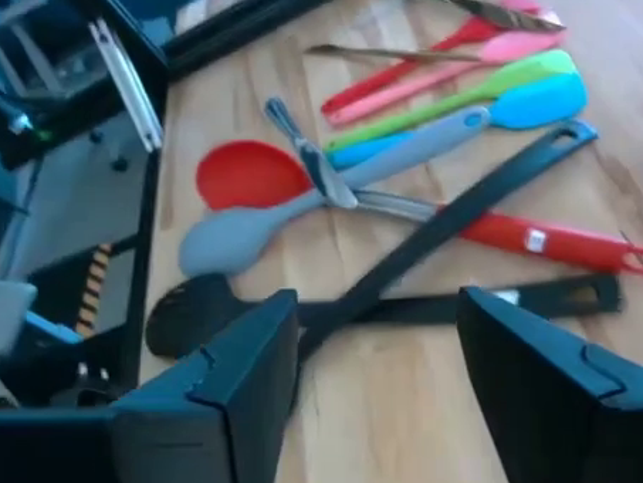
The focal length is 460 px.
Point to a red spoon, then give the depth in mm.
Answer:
[247,172], 381 mm

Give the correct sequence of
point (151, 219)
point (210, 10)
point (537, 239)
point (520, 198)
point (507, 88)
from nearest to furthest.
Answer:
1. point (537, 239)
2. point (520, 198)
3. point (507, 88)
4. point (151, 219)
5. point (210, 10)

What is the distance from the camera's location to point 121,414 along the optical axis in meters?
0.037

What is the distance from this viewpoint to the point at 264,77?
51.1 cm

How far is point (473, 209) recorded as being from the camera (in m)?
0.287

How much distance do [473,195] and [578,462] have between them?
0.242 metres

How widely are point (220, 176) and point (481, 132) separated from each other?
21.1cm

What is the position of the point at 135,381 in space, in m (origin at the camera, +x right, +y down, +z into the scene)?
(-0.146, 0.110, 0.372)

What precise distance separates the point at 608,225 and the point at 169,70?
0.520 m

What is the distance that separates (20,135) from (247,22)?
356 mm

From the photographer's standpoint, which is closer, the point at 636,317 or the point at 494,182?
the point at 636,317

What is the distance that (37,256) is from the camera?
216.1 cm

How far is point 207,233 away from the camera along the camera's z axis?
37.7 centimetres

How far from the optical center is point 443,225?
0.950ft

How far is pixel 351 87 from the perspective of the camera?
43.1cm

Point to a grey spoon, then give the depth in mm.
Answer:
[233,236], 371 mm

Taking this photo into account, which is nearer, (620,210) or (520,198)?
(620,210)

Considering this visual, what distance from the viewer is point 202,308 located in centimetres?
35.0

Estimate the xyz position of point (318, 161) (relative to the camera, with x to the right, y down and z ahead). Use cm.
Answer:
(-0.2, -6.3, 36.1)
